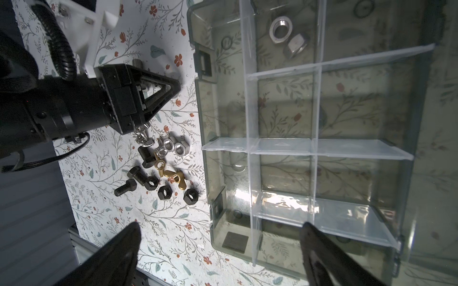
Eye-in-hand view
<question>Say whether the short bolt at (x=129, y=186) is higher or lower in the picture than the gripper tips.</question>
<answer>Higher.</answer>
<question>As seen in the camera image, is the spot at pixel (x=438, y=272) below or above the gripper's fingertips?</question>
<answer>Below.</answer>
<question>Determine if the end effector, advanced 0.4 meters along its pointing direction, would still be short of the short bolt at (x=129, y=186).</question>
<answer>No.</answer>
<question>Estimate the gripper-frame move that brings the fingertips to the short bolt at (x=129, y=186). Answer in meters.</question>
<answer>Left 0.197 meters, down 0.156 meters, forward 0.212 meters.</answer>
